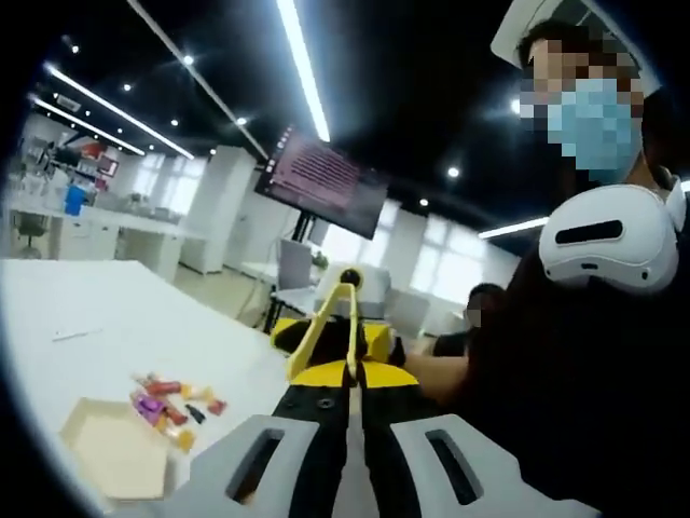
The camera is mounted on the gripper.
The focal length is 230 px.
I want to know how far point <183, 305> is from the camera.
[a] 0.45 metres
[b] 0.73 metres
[b] 0.73 metres
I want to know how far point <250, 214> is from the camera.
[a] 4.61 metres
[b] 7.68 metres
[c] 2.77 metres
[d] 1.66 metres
[a] 4.61 metres
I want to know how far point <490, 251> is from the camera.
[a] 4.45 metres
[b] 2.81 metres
[a] 4.45 metres
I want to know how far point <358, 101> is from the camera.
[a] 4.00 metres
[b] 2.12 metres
[b] 2.12 metres
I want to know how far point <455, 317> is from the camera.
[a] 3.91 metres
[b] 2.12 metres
[a] 3.91 metres
